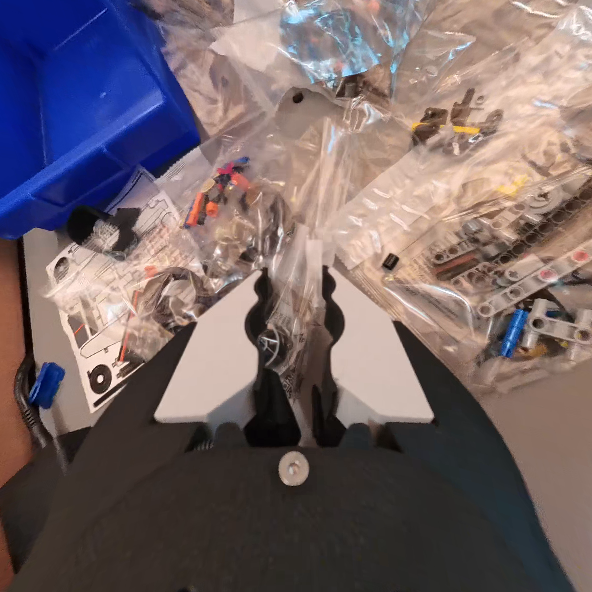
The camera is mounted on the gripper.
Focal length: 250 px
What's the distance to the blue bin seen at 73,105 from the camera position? 0.285 m
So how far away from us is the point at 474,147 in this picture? 0.156 m
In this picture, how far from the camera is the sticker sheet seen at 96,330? 0.216 m
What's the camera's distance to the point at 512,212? 0.143 m
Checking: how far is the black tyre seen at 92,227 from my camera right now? 0.235 m
